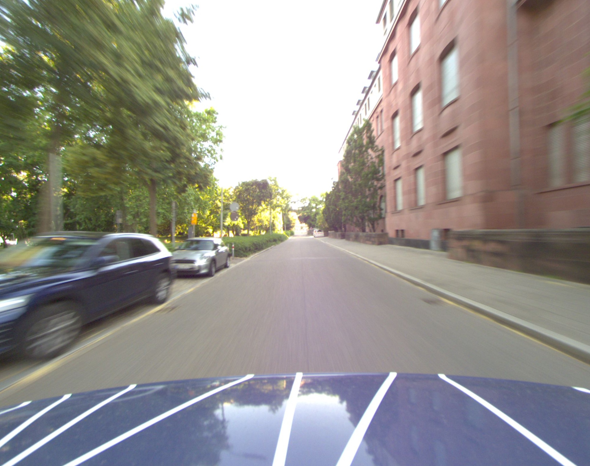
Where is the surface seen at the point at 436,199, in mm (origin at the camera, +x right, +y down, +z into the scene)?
(7114, -1660, 13788)

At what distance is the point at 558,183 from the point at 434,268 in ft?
17.6

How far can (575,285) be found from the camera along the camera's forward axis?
5.80 meters

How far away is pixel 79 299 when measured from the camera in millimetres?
4096

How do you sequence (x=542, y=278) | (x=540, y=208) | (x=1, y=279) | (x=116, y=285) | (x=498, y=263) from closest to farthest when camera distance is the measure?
(x=1, y=279) → (x=116, y=285) → (x=542, y=278) → (x=498, y=263) → (x=540, y=208)

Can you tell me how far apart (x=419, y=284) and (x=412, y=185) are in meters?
10.8

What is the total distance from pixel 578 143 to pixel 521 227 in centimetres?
309

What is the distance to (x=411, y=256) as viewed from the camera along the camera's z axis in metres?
13.5

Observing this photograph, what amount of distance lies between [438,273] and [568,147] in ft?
20.0

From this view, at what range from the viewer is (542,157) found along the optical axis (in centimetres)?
994

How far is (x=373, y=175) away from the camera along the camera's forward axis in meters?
25.5

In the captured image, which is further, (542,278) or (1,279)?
(542,278)

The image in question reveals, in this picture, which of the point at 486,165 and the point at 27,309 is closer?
the point at 27,309

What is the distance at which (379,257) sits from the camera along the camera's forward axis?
14.7 metres

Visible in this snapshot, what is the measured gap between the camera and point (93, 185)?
1482 cm

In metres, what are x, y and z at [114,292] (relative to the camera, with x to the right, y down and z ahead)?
(-3.12, 1.03, 4.85)

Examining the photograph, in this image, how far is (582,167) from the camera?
885 cm

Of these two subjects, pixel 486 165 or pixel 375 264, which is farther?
pixel 375 264

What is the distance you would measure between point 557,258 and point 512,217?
14.8 ft

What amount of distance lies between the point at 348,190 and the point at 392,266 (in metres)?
18.4

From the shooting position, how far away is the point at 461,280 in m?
7.61

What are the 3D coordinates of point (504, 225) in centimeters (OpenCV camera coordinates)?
(770, -28, 1003)

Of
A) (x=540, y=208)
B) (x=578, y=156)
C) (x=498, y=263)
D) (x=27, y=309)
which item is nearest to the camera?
(x=27, y=309)
